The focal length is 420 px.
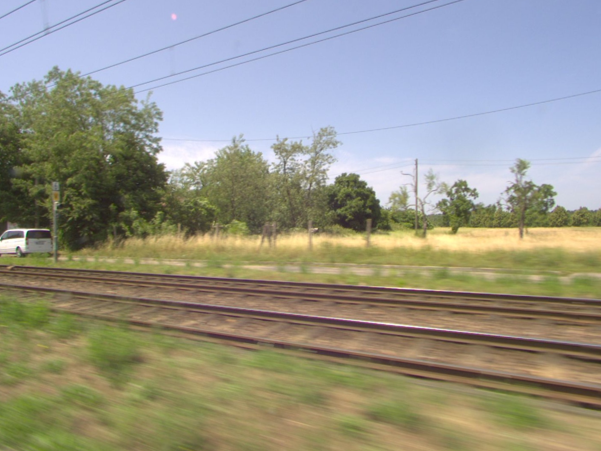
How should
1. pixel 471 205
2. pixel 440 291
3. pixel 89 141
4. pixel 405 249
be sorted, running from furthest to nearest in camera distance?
pixel 471 205, pixel 89 141, pixel 405 249, pixel 440 291

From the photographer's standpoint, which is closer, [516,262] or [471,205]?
[516,262]

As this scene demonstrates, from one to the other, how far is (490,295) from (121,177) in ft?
91.9

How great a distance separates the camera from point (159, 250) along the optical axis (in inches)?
976

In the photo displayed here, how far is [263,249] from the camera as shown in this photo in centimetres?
2208

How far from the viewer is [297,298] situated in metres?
8.80

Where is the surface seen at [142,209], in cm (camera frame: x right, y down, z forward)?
(-1166, -116, 3010)

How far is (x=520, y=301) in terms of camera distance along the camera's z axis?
327 inches

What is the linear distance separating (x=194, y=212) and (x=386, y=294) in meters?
26.5

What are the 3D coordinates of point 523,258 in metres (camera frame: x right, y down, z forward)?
(8.16, 1.16, 15.85)

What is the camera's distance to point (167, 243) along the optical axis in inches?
990

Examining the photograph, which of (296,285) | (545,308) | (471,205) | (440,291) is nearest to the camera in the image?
(545,308)

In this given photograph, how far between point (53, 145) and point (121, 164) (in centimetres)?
825

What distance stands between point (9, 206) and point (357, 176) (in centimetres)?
5133

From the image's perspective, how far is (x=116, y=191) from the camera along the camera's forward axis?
30792mm

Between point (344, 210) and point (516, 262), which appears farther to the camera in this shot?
point (344, 210)

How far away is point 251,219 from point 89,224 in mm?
20800

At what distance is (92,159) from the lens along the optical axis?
97.2ft

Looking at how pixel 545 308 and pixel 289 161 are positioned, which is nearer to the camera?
pixel 545 308

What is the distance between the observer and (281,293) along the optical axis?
9066 mm

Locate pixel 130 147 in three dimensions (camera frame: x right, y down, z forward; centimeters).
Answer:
(-1362, -605, 3280)

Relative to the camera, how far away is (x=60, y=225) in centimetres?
2867

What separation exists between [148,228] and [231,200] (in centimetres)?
1479
